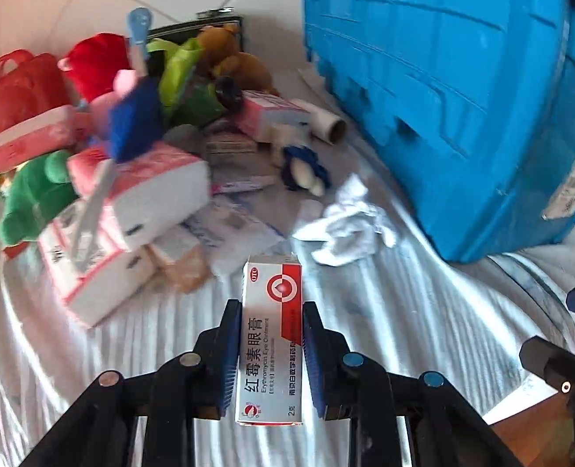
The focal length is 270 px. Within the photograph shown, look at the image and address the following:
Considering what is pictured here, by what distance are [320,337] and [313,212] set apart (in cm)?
18.8

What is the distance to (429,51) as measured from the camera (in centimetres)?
13.2

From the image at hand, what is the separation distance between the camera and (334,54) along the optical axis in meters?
0.294

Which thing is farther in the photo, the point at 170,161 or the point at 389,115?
the point at 389,115

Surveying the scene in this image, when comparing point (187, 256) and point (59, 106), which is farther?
point (59, 106)

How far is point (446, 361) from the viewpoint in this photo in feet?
0.565

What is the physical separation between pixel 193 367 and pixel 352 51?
311 mm

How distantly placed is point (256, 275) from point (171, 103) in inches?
10.60

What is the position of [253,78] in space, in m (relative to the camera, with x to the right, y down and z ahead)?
(-0.055, -0.272, 0.417)

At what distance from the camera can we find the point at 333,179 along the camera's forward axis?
311 millimetres

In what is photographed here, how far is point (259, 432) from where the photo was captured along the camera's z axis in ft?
0.467

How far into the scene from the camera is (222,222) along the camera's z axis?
0.819 ft

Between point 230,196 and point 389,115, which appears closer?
point 389,115

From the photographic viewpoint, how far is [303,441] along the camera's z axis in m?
0.139

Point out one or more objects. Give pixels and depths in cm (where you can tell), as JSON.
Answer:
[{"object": "blue crate", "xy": [467, 74], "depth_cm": 10.9}, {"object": "red bag", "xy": [21, 94]}, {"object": "wrinkled white cloth", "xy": [423, 307], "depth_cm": 20.6}]

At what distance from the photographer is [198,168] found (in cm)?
20.1

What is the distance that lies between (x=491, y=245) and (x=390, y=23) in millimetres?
221

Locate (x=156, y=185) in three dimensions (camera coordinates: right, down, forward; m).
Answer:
(-0.093, -0.035, 0.175)
